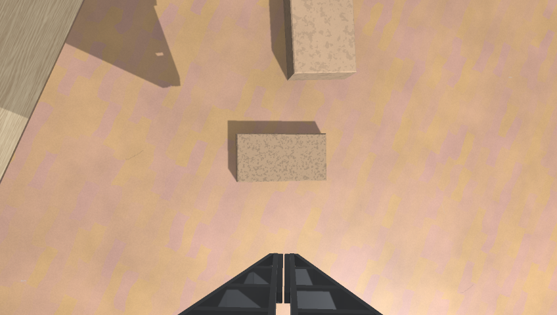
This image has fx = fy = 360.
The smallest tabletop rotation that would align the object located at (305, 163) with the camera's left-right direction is 0 degrees.
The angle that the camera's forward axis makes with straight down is 9 degrees.
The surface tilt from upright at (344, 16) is 90 degrees.
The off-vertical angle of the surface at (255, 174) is 90 degrees.
